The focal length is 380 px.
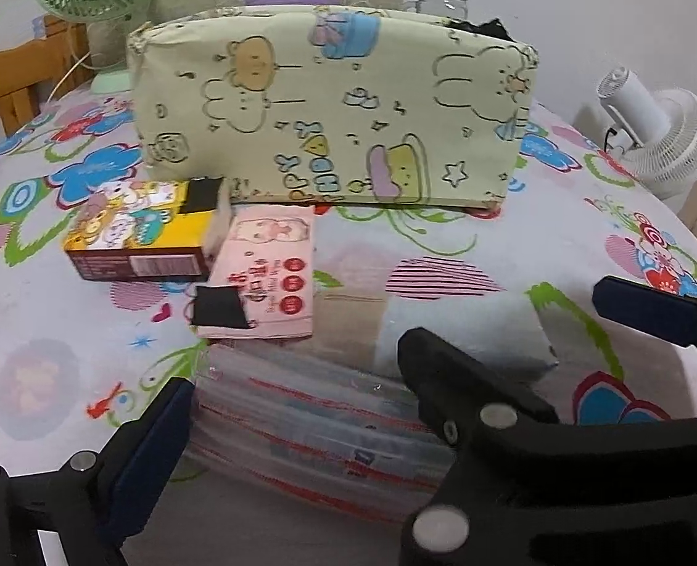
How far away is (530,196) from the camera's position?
0.762ft

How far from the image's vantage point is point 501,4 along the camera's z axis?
1.721ft

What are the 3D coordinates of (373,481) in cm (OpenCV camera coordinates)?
(0.7, 5.4, 9.3)

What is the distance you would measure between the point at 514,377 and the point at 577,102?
85.1cm

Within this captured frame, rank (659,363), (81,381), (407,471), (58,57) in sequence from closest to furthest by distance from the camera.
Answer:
(407,471), (81,381), (659,363), (58,57)

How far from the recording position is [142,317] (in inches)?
5.49

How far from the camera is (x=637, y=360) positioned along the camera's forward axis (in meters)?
0.138

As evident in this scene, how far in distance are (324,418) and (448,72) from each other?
0.150 m

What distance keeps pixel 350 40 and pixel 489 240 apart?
12.2 cm

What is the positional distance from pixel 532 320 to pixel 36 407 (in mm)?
189

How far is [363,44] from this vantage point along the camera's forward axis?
0.138 metres

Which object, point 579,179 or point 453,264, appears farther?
point 579,179

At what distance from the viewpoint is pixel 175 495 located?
0.092 metres

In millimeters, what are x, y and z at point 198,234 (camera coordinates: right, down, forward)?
(-60, -19, 144)

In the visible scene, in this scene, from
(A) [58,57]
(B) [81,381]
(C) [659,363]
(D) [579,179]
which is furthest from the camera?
(A) [58,57]

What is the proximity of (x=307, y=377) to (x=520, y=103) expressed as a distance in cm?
16.1

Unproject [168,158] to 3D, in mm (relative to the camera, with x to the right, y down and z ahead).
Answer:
(-89, -62, 166)

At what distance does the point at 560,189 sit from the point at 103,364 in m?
0.301

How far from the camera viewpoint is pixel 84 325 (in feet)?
0.434

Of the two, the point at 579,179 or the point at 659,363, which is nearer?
the point at 659,363

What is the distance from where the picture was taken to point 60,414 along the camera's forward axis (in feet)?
0.337

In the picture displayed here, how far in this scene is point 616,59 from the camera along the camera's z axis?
0.595 meters

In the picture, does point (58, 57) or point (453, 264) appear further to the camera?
point (58, 57)
